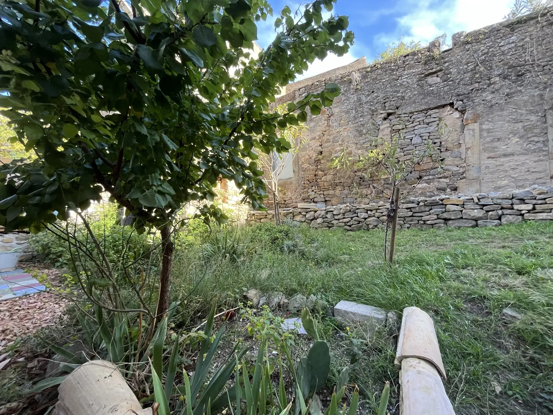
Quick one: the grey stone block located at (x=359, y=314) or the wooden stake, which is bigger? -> wooden stake
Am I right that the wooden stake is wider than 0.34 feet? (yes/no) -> No.
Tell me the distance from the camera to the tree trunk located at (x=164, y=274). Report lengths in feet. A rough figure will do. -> 6
